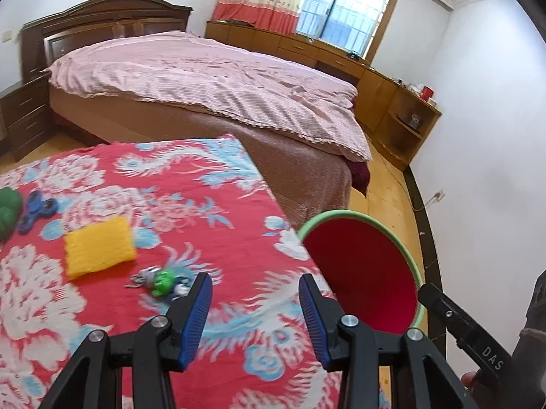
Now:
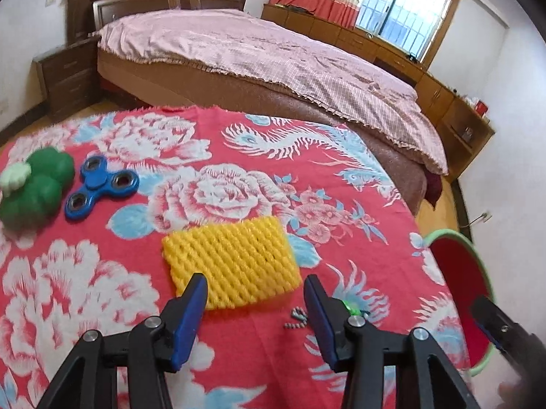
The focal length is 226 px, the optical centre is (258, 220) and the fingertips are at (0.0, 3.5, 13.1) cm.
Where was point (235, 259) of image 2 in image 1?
[96, 244]
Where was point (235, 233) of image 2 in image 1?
[99, 229]
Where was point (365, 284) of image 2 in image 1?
[198, 259]
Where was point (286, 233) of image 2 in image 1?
[136, 227]
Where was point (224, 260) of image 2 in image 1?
[91, 246]
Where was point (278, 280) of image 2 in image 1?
[118, 255]
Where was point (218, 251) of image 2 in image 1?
[89, 241]
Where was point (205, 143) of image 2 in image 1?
[102, 172]
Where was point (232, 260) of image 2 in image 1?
[95, 245]
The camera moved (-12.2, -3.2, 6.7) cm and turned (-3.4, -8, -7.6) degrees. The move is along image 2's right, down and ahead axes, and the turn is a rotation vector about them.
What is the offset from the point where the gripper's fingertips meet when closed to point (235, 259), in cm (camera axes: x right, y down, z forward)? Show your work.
Same point in image 1: (96, 244)
Lens distortion: too large to triangulate
Estimated depth ~ 13.9 cm
Right of the camera = (x - centre x) * depth / focal length = (235 - 258) * 13.9 / 226 = -1.4 cm
Down from the camera = (y - centre y) * depth / focal length = (259 - 220) * 13.9 / 226 = 2.4 cm
Offset = (right, down, depth) - fingertips = (-1.4, 2.4, 13.9) - (0.0, 3.5, 13.1) = (-1.4, -1.1, 0.8) cm
If I closed now, would that point be between the fingertips? maybe
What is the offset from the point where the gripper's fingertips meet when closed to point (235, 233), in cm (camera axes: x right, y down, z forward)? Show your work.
Same point in image 1: (99, 229)
Lens distortion: too large to triangulate
Estimated depth ~ 14.7 cm
Right of the camera = (x - centre x) * depth / focal length = (235 - 258) * 14.7 / 226 = -1.5 cm
Down from the camera = (y - centre y) * depth / focal length = (233 - 220) * 14.7 / 226 = 0.8 cm
Offset = (right, down, depth) - fingertips = (-1.5, 0.8, 14.7) - (0.0, 3.5, 13.1) = (-1.5, -2.7, 1.6) cm
If I closed now, would that point be between the fingertips? no
